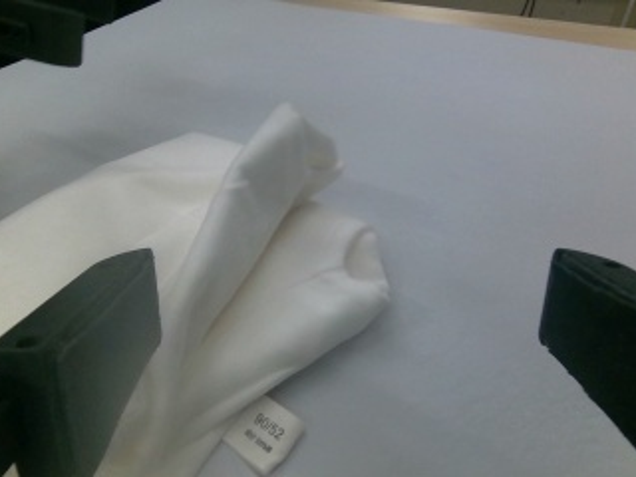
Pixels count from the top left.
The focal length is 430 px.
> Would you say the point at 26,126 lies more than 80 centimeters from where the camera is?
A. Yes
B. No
B
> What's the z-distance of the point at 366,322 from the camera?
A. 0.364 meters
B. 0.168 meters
B
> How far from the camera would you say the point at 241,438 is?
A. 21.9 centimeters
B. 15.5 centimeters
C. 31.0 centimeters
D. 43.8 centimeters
B
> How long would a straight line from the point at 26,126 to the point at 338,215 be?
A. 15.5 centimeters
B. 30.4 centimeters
B
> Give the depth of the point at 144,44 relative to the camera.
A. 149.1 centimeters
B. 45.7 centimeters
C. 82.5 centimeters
B
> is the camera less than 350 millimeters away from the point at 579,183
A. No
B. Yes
B
